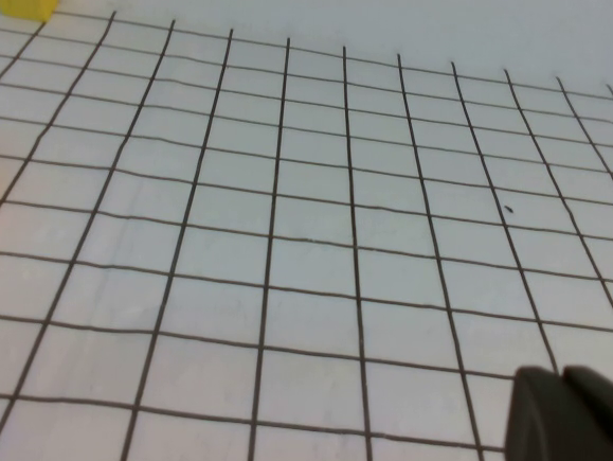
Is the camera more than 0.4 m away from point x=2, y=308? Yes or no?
No.
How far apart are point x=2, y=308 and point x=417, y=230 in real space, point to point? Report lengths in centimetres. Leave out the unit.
25.2
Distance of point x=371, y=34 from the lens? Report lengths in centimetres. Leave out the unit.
59.4
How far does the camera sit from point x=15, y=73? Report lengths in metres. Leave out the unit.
0.479
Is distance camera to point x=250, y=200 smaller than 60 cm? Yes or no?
Yes.
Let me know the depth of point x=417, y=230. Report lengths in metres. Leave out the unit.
0.425
